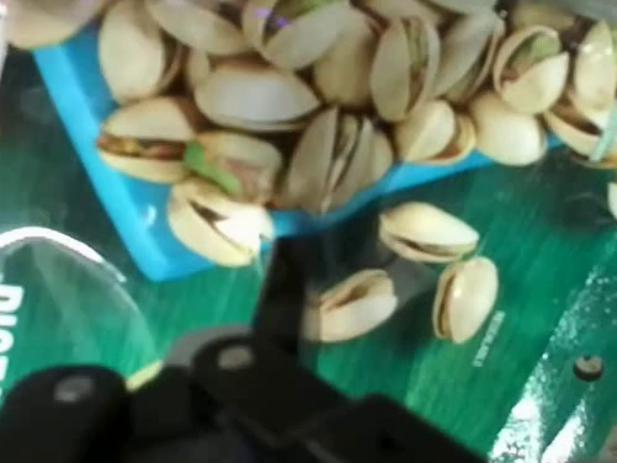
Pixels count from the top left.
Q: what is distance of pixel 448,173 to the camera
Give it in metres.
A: About 0.159 metres.
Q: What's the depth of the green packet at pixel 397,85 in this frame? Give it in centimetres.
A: About 15.3 centimetres.
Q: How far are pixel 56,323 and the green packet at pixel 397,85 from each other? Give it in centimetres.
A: About 7.4 centimetres.
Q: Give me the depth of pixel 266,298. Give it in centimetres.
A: About 13.6 centimetres.
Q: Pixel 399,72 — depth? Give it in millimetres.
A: About 152 millimetres.
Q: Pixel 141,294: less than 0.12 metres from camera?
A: No.
